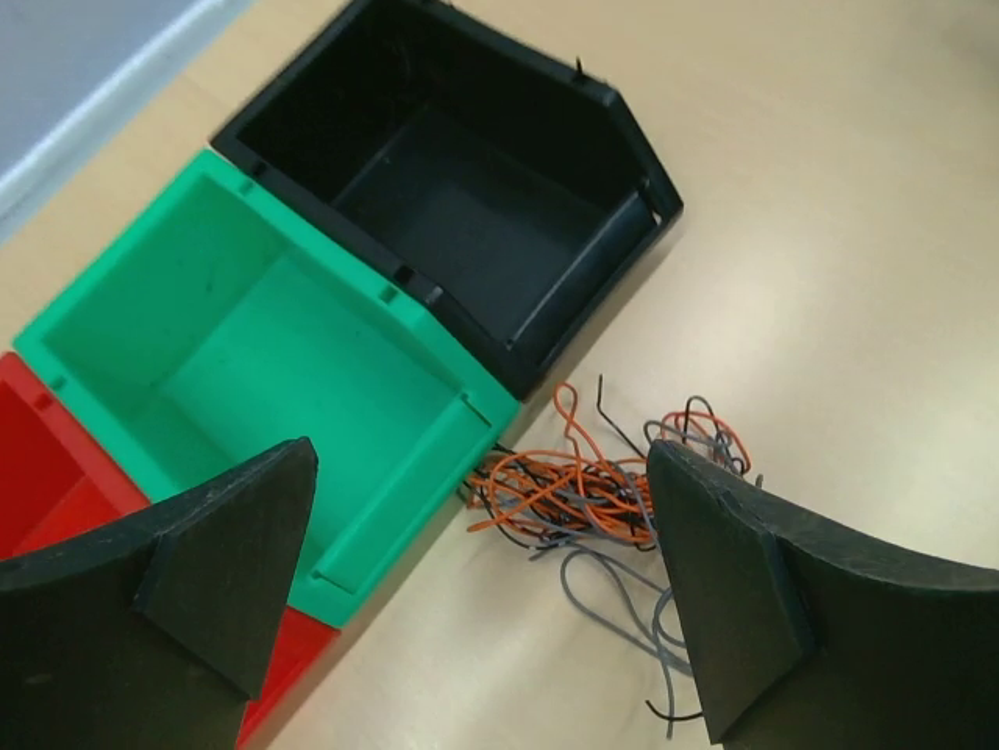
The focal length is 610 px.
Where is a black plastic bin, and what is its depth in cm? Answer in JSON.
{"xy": [487, 175], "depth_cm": 33.3}
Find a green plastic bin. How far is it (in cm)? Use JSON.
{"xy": [223, 335], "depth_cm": 32.8}
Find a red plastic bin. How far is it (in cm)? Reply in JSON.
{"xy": [64, 488], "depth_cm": 29.6}
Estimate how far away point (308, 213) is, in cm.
25.2
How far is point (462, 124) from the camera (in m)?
0.342
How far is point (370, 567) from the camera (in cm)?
24.6
